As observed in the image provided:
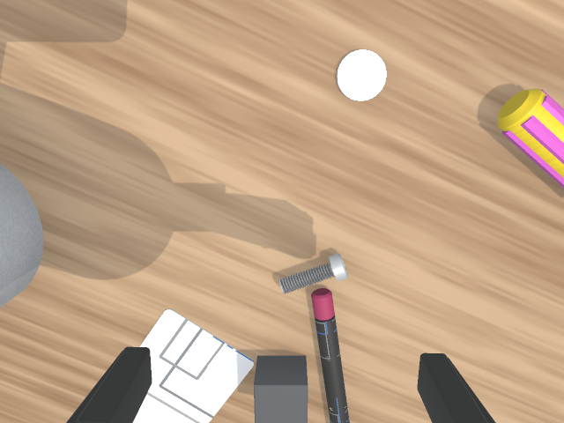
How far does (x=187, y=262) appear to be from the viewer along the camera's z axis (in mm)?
218

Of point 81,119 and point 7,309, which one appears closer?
point 81,119

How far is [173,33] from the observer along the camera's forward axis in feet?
0.626

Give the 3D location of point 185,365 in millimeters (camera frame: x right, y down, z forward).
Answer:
(-50, 80, 231)

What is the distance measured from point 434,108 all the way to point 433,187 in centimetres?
3.5

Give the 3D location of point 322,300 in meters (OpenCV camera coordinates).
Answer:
(0.019, 0.042, 0.210)

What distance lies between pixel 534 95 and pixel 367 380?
15.6cm

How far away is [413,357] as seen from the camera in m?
0.229

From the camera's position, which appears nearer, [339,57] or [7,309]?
[339,57]

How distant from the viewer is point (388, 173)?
0.204 metres

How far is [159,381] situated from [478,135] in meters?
0.199

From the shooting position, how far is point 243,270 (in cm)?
21.8

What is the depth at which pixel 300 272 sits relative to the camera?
21.3 centimetres

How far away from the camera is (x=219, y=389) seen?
0.235 meters

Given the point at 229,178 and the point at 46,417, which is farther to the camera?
the point at 46,417

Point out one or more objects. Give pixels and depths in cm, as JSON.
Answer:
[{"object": "card", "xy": [189, 372], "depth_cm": 23.2}, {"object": "cube", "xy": [280, 389], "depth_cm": 20.6}, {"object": "coin", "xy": [361, 75], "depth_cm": 19.2}, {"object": "pen", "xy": [330, 355], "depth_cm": 21.8}, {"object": "bolt", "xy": [315, 275], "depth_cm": 20.8}]

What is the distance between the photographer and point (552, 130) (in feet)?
0.582

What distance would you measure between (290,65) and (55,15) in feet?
0.336
